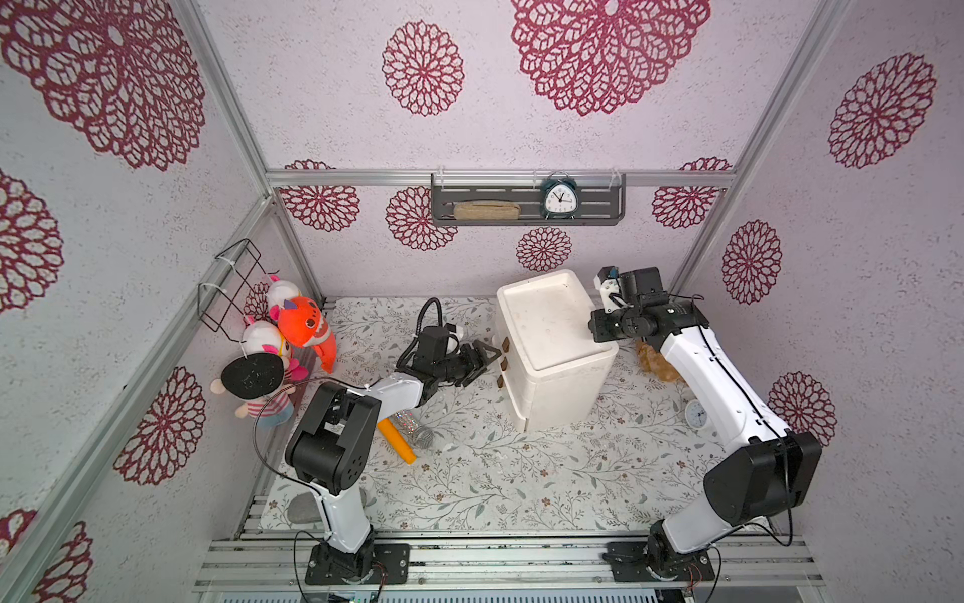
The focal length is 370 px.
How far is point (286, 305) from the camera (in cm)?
88.9
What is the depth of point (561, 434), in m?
0.94
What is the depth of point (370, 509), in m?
0.83
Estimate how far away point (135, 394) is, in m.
0.58
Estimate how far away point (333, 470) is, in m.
0.49
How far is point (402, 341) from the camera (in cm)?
112.5
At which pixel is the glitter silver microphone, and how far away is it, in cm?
(418, 438), 88.6 cm
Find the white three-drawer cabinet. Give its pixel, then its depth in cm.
(557, 371), 76.0 cm
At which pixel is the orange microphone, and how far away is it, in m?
(389, 430), 0.920 m
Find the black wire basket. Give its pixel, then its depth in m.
(224, 304), 0.774 m
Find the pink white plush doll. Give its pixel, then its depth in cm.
(265, 337), 87.4 cm
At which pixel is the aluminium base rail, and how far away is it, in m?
(250, 563), 0.771 m
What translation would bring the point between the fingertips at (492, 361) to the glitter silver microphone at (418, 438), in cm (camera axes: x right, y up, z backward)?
-17.8, -17.9, 4.6
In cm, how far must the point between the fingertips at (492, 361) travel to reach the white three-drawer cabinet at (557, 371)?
21.3
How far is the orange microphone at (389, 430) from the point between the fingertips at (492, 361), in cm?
30.5
